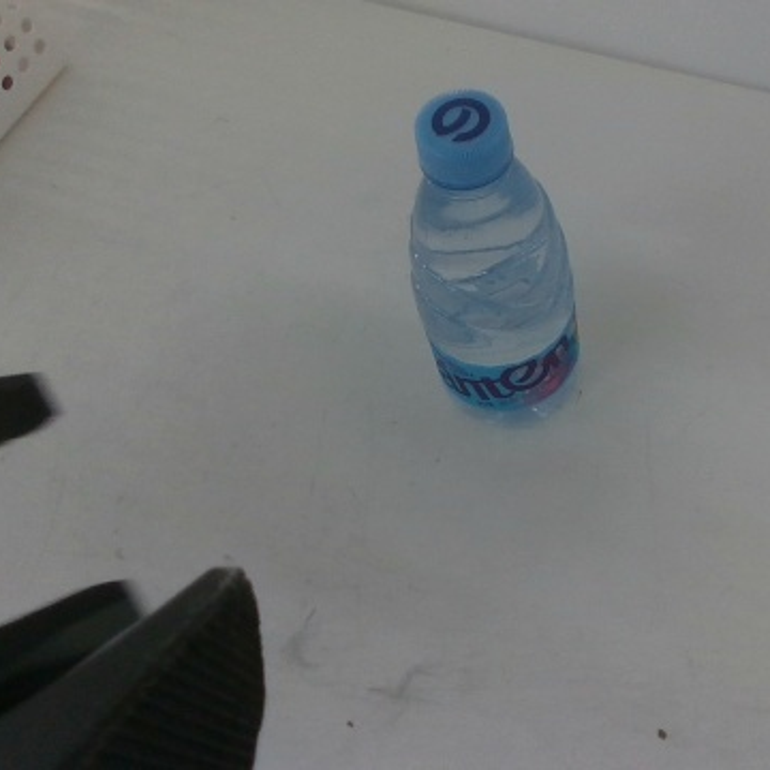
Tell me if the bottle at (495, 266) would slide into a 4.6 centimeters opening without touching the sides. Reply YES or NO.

NO

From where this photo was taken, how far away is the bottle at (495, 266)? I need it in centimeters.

Roughly 35.1 centimeters.

